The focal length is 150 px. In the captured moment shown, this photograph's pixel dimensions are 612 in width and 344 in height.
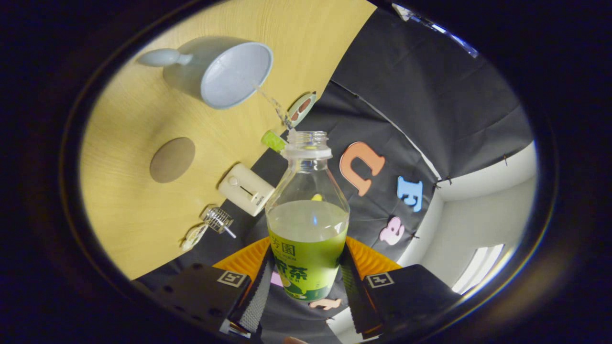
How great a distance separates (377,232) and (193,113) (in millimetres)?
1097

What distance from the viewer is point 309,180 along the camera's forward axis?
10.0 cm

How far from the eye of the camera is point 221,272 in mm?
63

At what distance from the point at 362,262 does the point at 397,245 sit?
3.899 ft

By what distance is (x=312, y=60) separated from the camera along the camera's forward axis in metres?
0.38

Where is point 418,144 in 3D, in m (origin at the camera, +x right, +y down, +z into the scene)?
(0.879, -0.286, 0.999)

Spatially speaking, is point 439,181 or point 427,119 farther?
point 439,181

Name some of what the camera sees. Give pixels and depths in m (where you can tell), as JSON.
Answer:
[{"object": "bottle", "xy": [307, 224], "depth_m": 0.092}, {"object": "pale blue cup", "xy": [224, 71]}, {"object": "counter", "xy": [143, 229]}, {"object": "small cream box", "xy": [246, 189]}, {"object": "round brown coaster", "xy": [172, 159]}]

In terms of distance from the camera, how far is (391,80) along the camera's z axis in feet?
2.11

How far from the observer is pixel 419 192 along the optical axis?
1024 millimetres

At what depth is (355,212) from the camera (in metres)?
0.83

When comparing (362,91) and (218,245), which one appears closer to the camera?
(218,245)

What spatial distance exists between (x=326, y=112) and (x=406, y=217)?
1033 millimetres

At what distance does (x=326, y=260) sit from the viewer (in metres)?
0.10

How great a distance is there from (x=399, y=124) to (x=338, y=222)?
3.807 feet

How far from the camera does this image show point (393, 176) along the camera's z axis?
939 mm

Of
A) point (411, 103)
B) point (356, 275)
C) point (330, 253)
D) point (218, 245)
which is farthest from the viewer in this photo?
point (411, 103)

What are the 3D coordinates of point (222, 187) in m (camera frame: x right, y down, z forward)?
(-0.293, 0.045, 0.453)
